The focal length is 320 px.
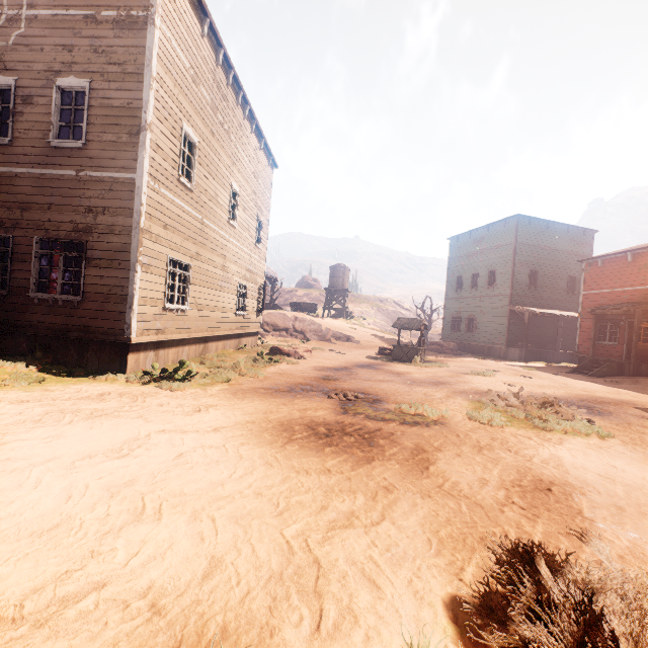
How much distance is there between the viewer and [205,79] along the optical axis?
10.7 meters

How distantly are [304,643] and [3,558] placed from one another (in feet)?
7.01

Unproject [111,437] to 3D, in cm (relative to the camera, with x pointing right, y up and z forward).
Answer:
(-289, -155, 442)

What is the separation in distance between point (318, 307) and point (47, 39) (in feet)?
142

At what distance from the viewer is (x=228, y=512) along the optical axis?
9.73 feet

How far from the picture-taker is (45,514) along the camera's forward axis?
9.00ft

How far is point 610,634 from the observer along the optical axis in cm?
172

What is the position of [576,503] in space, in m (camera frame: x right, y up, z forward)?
(2.84, -2.02, 3.64)

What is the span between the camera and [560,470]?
4531 mm

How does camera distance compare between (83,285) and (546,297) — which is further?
(546,297)

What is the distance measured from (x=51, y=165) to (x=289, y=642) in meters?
10.9

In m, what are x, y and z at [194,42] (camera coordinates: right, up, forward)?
(-3.94, 8.61, 9.90)

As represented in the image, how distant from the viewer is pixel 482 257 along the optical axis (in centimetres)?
2806

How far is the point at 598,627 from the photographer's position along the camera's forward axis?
1.70 metres

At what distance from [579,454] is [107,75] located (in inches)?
510

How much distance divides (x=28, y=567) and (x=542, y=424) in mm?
7622

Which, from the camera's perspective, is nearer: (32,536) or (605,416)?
(32,536)

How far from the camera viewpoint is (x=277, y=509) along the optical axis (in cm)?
306

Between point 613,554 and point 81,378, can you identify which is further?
point 81,378

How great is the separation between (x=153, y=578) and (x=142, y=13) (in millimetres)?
11530

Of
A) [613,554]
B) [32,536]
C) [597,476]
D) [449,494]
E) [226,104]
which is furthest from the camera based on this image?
[226,104]

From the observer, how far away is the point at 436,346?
2738 cm

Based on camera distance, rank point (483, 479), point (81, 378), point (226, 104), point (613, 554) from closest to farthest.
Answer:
point (613, 554), point (483, 479), point (81, 378), point (226, 104)
